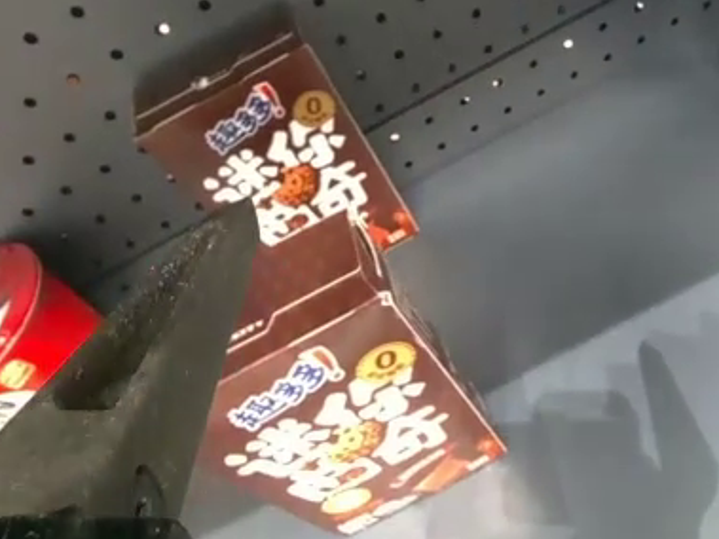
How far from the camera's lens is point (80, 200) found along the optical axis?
37.2cm

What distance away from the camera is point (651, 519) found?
254mm

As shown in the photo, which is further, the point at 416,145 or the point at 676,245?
the point at 416,145

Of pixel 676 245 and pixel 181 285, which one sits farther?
pixel 676 245

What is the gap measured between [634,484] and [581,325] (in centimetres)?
8.4

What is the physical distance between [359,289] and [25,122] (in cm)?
23.2

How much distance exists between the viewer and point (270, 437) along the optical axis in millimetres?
216

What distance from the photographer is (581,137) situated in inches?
15.17

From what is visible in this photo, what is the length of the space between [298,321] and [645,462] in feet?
0.588

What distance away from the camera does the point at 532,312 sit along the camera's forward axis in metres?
0.333

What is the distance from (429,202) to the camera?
0.410 meters

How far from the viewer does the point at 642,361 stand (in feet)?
0.958

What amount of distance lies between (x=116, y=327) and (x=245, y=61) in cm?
23.4

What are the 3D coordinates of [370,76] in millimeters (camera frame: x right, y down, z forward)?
(8, -111, 364)

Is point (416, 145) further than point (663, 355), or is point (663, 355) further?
point (416, 145)

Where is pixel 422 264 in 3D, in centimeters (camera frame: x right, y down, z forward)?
(3.9, -0.3, 38.3)

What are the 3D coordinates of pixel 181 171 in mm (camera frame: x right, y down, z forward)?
(-83, -47, 318)

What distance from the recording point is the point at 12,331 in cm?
33.0

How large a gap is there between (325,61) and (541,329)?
18.7 cm

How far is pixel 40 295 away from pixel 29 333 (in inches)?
0.77

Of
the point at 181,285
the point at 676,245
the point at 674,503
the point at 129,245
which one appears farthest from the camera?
the point at 129,245

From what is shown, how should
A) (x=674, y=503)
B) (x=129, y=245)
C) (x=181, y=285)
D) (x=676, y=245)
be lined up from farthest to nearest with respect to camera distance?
(x=129, y=245) > (x=676, y=245) > (x=674, y=503) > (x=181, y=285)

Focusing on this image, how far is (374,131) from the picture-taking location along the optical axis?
1.286ft
